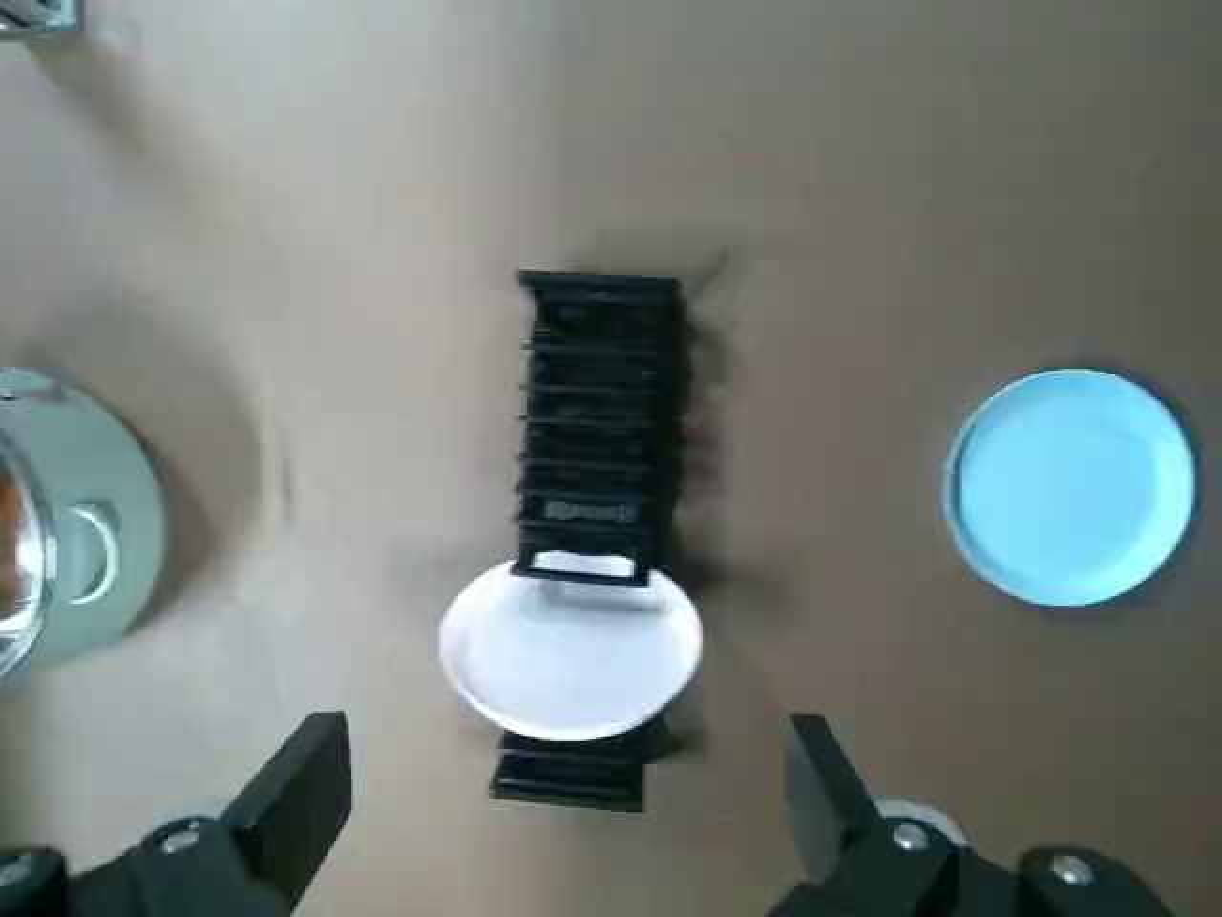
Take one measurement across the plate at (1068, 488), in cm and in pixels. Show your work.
Physical size ~ 18.8 cm
Opposite edges: (1070, 369), (1070, 608)
Size in the image = 608 - 369 = 239 px
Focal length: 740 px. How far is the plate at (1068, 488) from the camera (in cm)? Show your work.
Distance from the camera = focal length * physical size / size in the image = 740 * 18.8 / 239 = 58.2 cm
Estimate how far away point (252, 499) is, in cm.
64.3
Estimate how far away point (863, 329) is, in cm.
59.2
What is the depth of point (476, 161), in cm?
60.8
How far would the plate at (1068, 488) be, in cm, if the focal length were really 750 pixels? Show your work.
Distance from the camera = focal length * physical size / size in the image = 750 * 18.8 / 239 = 59.0 cm
